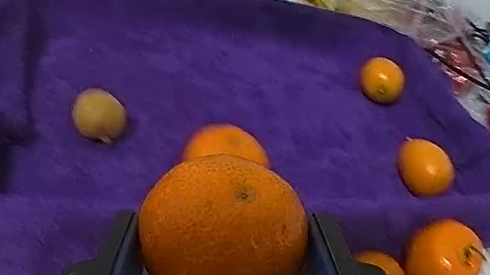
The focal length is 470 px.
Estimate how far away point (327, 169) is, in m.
0.269
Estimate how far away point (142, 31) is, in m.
0.323
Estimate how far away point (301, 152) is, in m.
0.274
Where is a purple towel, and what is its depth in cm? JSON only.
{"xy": [169, 54], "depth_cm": 31.4}
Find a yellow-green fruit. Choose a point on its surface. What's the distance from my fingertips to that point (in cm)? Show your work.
Where the fingertips would meet: pixel (221, 227), depth ≈ 13.1 cm
Yellow-green fruit: pixel (100, 116), depth ≈ 22.1 cm
Forward = object depth - fingertip depth = 22.1 - 13.1 = 9.0 cm
Right of the fingertips ≈ -5.8 cm
Down from the fingertips ≈ -2.9 cm
Total distance = √(forward² + right² + down²) = √(9.0² + (-5.8)² + (-2.9)²) = 11.1 cm
